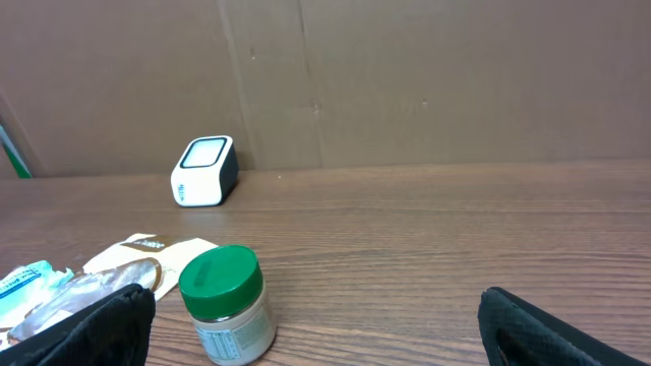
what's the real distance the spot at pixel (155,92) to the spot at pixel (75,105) 23.0 centimetres.
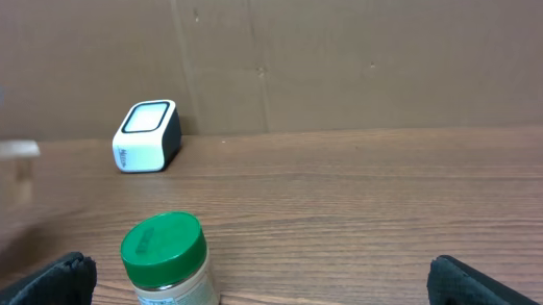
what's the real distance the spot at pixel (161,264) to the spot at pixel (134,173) 36.1 centimetres.
